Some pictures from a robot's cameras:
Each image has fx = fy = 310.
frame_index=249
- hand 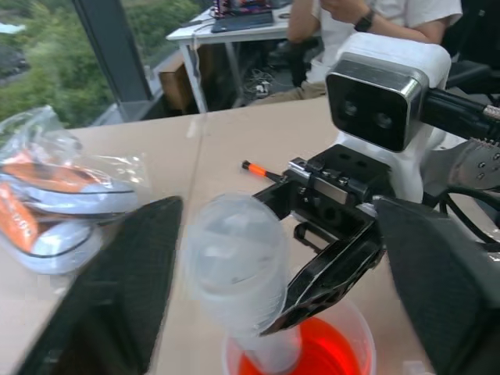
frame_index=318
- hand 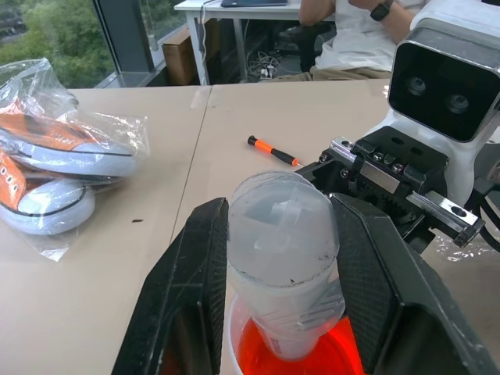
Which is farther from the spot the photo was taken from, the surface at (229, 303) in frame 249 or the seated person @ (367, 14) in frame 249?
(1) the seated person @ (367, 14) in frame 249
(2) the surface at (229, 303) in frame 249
1
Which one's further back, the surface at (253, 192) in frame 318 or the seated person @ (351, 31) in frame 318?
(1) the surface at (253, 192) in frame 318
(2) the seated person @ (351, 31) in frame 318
2
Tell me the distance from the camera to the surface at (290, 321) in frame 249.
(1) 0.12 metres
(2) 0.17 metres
1
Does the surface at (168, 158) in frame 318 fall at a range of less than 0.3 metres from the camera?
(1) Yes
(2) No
2
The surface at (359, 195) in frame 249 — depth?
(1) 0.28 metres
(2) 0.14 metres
2
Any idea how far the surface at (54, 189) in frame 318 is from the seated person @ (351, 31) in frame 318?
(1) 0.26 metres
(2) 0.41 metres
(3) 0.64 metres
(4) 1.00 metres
4
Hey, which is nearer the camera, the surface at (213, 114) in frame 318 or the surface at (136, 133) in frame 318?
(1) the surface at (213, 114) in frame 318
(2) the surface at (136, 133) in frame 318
2
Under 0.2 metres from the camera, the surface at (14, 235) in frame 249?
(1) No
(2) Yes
1
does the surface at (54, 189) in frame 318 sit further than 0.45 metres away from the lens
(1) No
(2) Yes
1
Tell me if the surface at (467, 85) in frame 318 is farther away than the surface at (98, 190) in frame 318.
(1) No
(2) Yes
1
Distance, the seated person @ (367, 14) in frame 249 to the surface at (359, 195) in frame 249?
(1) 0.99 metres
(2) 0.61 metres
1
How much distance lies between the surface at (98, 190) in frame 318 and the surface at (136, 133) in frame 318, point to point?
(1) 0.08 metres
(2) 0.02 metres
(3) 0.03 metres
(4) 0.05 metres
1
